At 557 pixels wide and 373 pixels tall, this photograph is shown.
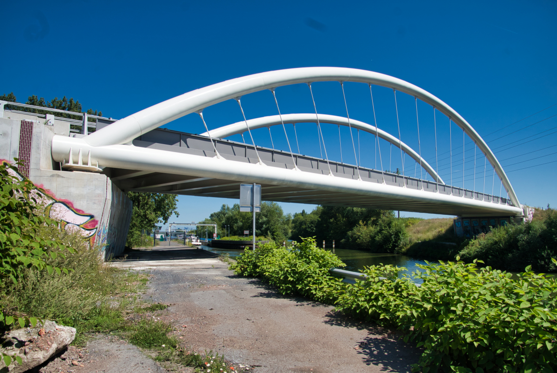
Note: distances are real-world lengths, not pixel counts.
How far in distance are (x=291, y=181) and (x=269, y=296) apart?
39.9 ft

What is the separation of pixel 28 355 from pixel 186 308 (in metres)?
3.20

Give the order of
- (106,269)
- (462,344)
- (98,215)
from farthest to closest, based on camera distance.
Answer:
(98,215)
(106,269)
(462,344)

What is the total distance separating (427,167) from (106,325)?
46352 millimetres

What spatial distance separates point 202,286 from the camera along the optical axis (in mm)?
8250

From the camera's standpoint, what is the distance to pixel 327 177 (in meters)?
20.5

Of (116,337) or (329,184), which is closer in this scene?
(116,337)

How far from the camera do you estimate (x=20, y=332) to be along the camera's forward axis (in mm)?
2941

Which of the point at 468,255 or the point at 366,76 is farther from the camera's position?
the point at 468,255

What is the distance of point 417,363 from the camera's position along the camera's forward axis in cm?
354

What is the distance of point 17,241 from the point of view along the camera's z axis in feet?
9.80

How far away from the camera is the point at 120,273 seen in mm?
8930

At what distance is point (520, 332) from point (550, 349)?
0.30m

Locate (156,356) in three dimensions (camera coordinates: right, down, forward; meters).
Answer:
(-1.37, 1.90, 3.57)

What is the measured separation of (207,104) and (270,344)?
544 inches

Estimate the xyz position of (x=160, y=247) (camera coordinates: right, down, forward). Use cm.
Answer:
(-1317, 683, 3562)

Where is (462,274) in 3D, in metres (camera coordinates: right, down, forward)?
(2.03, 0.97, 3.53)

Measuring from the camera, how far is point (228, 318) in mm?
5211

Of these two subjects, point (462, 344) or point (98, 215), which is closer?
point (462, 344)

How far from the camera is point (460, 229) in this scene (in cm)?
4722

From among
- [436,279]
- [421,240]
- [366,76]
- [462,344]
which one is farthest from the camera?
[421,240]

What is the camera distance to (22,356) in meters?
2.74

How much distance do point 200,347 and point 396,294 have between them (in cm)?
289
